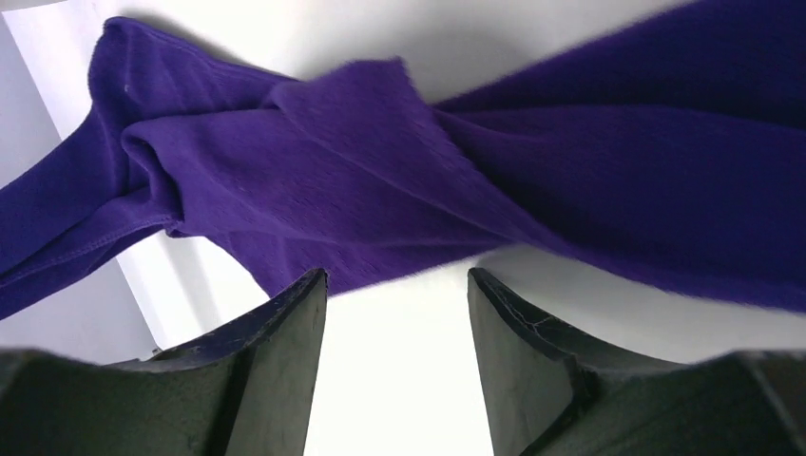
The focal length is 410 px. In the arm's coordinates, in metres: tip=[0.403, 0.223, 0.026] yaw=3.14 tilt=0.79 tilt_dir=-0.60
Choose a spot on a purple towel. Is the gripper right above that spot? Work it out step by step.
Purple towel: pixel (620, 159)
Going straight down, the gripper lands at: (421, 258)
Error right in the picture ≈ 0.061 m
Error up in the picture ≈ 0.052 m
Picture right, in the arm's axes = (cos(yaw), sin(yaw)) = (cos(3.14), sin(3.14)) = (-1.000, 0.002)
Picture up, in the arm's axes = (-sin(yaw), cos(yaw)) = (-0.002, -1.000)
Move = error right × picture right + error up × picture up = 0.061 × (-1.000, 0.002) + 0.052 × (-0.002, -1.000) = (-0.061, -0.052) m
Goal = tip + move = (0.403, 0.223) + (-0.061, -0.052) = (0.342, 0.171) m
Length of the move = √((-0.061)² + (-0.052)²) = 0.080 m
Lined up (within 0.02 m)? 0.080 ≥ 0.02, so no
